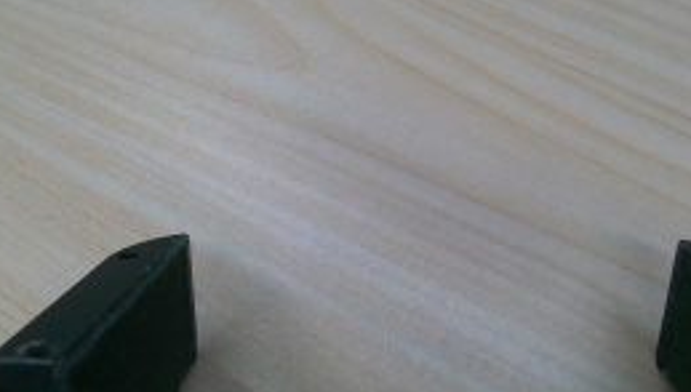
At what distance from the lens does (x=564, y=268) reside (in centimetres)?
10.8

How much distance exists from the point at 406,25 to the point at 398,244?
6.0 centimetres

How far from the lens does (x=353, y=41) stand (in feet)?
0.464

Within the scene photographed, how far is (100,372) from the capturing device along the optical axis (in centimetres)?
6.3

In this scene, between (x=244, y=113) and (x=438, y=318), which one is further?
(x=244, y=113)

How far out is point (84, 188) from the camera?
0.122m

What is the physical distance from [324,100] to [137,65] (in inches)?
1.79

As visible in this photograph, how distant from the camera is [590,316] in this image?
0.103 metres

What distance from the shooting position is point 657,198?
115mm

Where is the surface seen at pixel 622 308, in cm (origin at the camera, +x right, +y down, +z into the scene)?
(5.1, 2.1, 10.4)

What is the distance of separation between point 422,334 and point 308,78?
2.57 inches

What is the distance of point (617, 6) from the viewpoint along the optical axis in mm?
145

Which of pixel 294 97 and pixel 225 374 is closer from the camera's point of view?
pixel 225 374

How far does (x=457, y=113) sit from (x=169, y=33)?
73 millimetres

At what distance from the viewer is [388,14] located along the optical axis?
0.146 m

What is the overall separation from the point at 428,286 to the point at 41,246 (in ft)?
0.247

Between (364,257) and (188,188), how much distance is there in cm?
4.0

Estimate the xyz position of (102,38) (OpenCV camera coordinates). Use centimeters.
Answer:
(-5.9, -3.8, 14.4)

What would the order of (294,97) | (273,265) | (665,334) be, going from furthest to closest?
(294,97) > (273,265) > (665,334)

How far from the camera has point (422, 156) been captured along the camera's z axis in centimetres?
12.3

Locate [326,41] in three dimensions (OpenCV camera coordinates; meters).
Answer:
(-0.004, -0.037, 0.142)

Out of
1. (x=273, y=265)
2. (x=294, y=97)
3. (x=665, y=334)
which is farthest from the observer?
(x=294, y=97)

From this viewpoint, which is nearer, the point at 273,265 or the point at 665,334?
the point at 665,334
